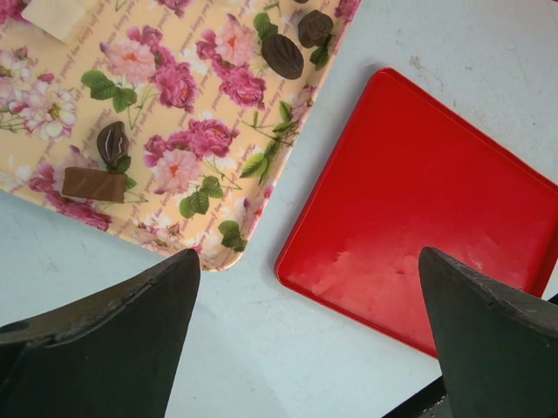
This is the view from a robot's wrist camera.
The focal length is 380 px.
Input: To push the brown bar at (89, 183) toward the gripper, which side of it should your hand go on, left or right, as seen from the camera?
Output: Left.
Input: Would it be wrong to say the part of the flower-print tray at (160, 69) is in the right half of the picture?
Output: Yes.
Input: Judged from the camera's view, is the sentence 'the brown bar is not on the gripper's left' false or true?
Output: False.
